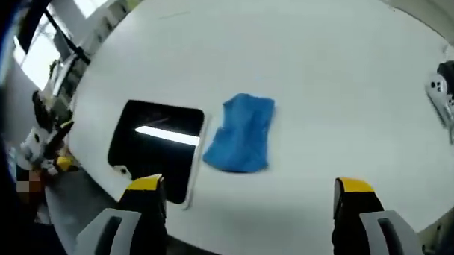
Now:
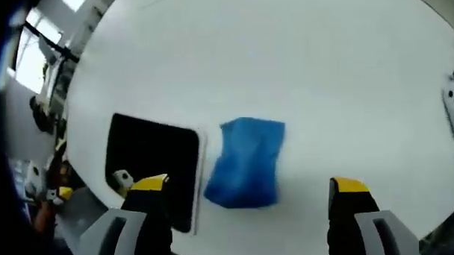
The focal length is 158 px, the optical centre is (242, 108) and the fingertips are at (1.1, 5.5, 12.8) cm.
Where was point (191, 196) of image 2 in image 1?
[190, 165]
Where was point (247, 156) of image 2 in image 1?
[243, 124]
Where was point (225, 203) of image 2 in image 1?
[222, 166]
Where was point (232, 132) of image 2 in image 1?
[232, 108]
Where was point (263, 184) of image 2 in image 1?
[256, 150]
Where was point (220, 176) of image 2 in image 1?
[219, 143]
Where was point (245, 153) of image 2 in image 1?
[242, 122]
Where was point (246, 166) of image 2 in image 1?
[242, 133]
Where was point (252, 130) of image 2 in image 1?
[248, 104]
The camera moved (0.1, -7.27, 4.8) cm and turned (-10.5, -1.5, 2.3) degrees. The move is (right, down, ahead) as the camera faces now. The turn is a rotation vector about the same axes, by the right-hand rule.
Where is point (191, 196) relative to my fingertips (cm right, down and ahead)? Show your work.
Match in image 1: (190, 165)
Lens distortion: too large to triangulate
Depth ≈ 18.0 cm
Right of the camera ≈ -6.9 cm
Down from the camera ≈ 11.8 cm
From the fingertips = (right, down, depth) - fingertips = (-6.9, 11.8, 18.0) - (1.1, 5.5, 12.8) = (-8.0, 6.3, 5.2) cm
Would closing now pinch that exact spot? no
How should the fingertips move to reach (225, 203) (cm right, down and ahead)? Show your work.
Match in image 1: (222, 166)
Lens distortion: too large to triangulate
Depth ≈ 15.2 cm
Right of the camera ≈ -1.9 cm
Down from the camera ≈ 10.5 cm
From the fingertips = (right, down, depth) - fingertips = (-1.9, 10.5, 15.2) - (1.1, 5.5, 12.8) = (-3.0, 5.0, 2.4) cm
Would closing now pinch that exact spot? no
